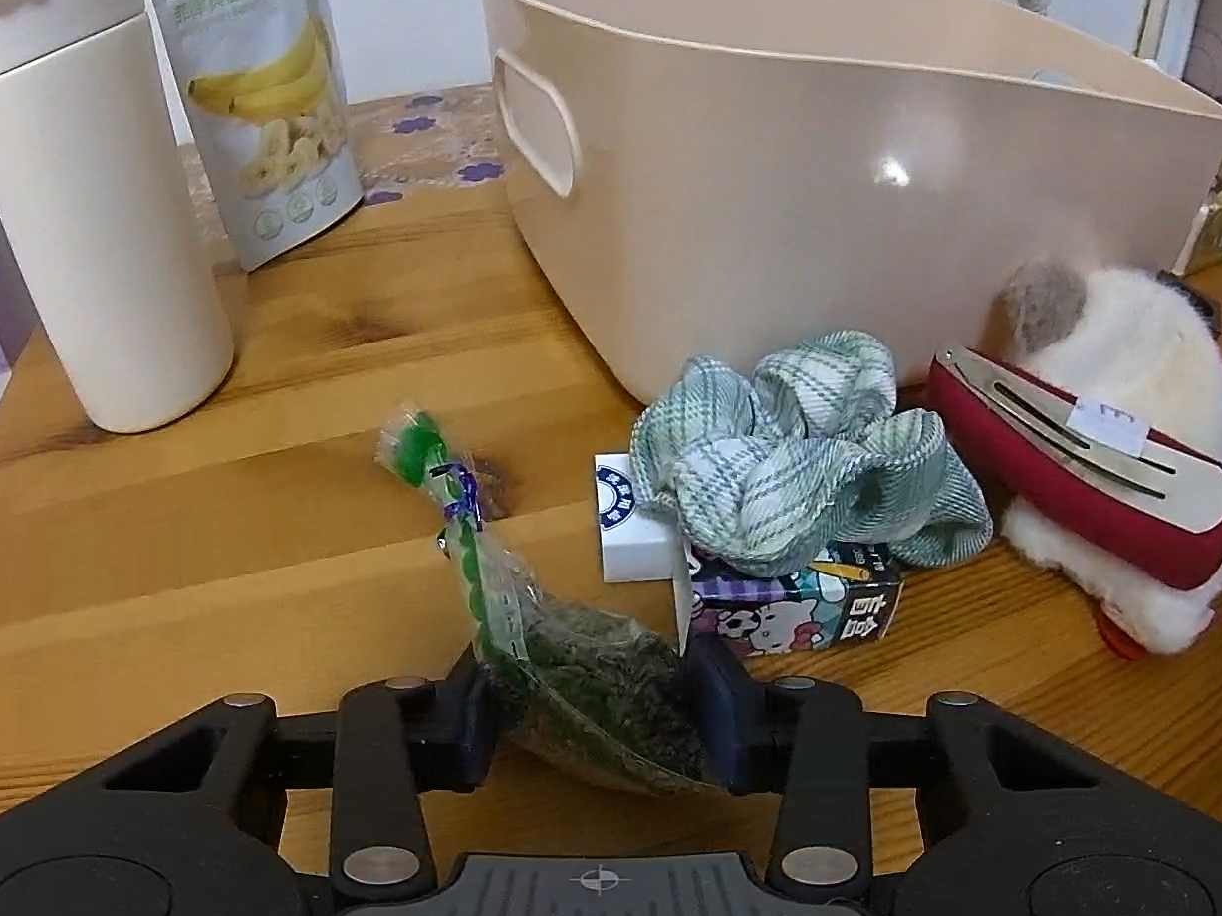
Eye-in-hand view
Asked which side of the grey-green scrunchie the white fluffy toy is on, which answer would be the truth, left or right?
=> right
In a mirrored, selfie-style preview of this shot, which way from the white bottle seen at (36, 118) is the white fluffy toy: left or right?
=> left
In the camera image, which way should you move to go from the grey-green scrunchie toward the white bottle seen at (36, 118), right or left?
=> left
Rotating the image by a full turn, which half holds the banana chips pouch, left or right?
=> left
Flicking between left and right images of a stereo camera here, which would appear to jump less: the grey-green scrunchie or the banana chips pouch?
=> the banana chips pouch
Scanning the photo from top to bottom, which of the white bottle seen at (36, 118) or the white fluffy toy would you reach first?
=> the white bottle
